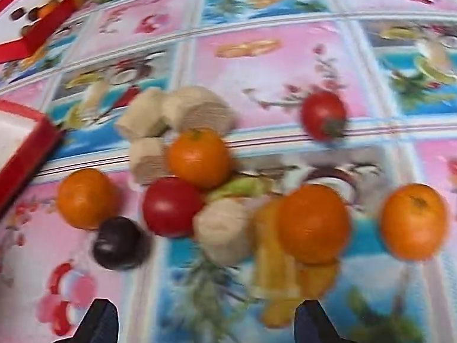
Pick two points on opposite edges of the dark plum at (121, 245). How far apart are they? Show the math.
Physical size: about 2.8 cm
Opposite edges: (111, 270), (133, 220)
Size in pixels = sqrt((133 - 111)^2 + (270 - 220)^2) = 55 px
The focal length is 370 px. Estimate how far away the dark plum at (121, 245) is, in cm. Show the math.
Distance from the camera = focal length * physical size / size in pixels = 370 * 2.8 / 55 = 18.8 cm
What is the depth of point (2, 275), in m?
0.214
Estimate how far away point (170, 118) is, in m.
0.215
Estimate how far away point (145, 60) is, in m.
0.307
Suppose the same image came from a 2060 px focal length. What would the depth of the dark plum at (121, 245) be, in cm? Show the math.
Distance from the camera = focal length * physical size / size in pixels = 2060 * 2.8 / 55 = 104.9 cm
